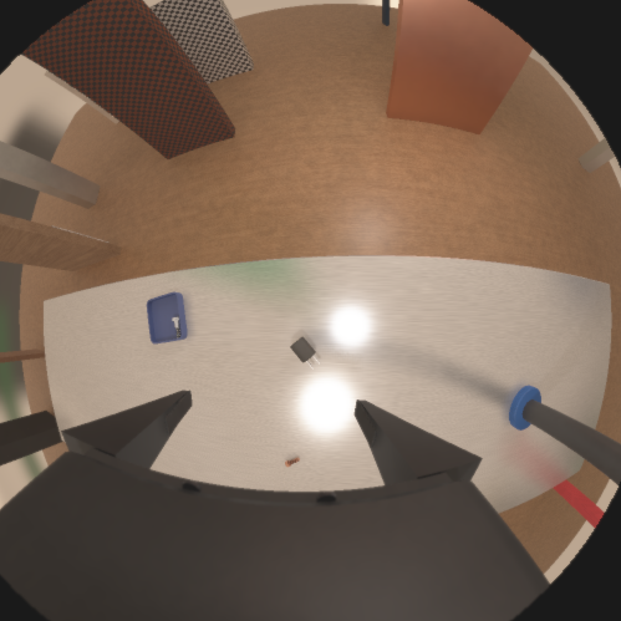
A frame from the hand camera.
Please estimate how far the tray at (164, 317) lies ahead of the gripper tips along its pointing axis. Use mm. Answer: around 299 millimetres
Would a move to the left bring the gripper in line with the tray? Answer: yes
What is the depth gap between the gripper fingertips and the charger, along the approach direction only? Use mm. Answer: around 217 millimetres
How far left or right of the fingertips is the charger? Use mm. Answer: right by 33 millimetres
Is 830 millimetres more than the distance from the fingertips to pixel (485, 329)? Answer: yes
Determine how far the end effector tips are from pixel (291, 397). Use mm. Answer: around 262 millimetres
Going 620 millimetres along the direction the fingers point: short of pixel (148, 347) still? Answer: no
